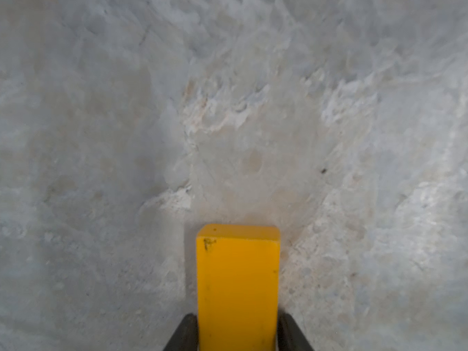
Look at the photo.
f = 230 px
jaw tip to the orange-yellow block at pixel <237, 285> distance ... 1 in
